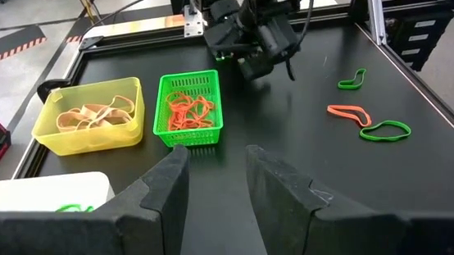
If this photo were flipped left to right, which half would the yellow basket seen at (x=99, y=138) appear in, right or left?
=> right
If the robot turned its wrist camera as little as possible so that the yellow basket seen at (x=99, y=138) just slipped out of view, would it turn right or left?
=> right
